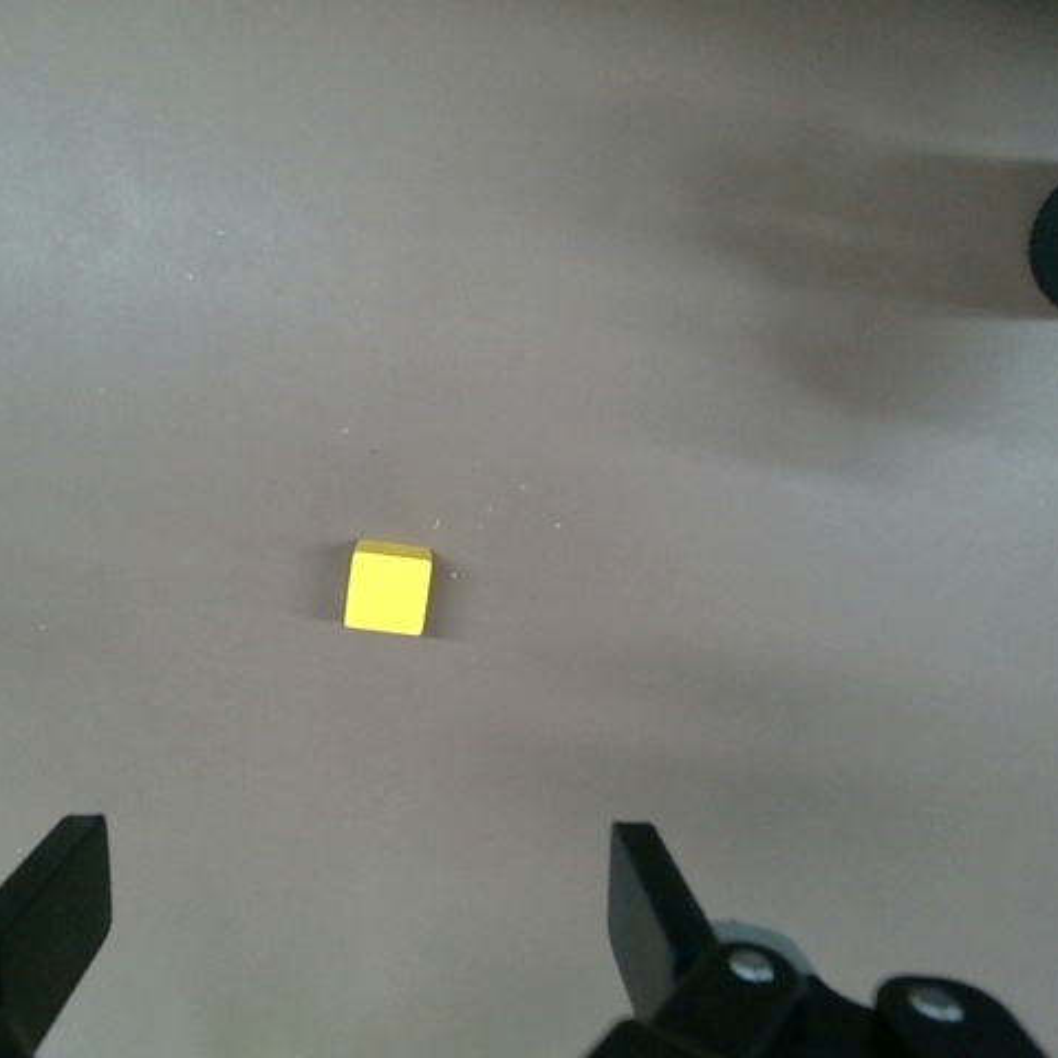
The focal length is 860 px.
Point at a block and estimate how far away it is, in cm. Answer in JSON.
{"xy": [386, 600], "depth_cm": 53.6}
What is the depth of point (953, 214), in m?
0.537
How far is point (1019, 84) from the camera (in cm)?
52.3
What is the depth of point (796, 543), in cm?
57.4
